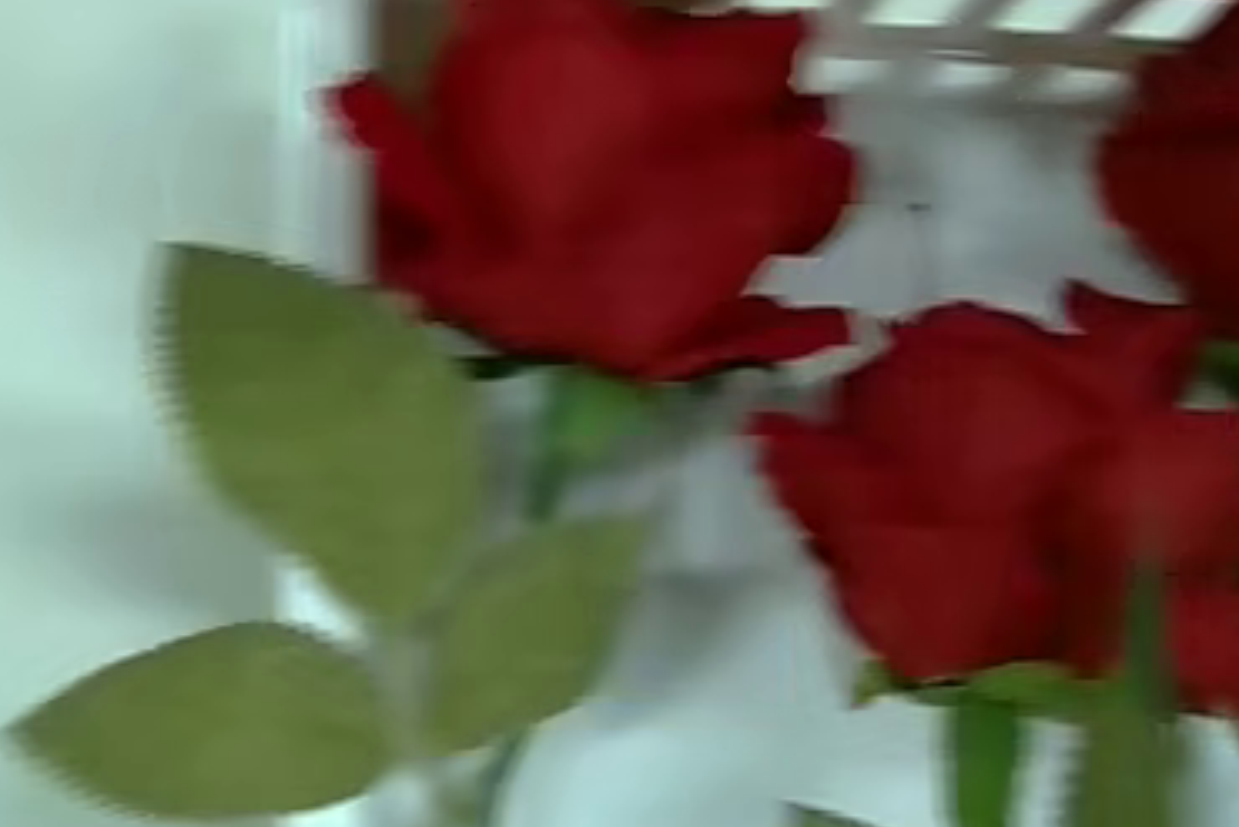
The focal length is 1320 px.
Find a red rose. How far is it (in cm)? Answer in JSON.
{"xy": [550, 162], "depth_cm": 19.4}
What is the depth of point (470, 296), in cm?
20.5
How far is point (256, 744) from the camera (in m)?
0.202
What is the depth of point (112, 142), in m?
0.255
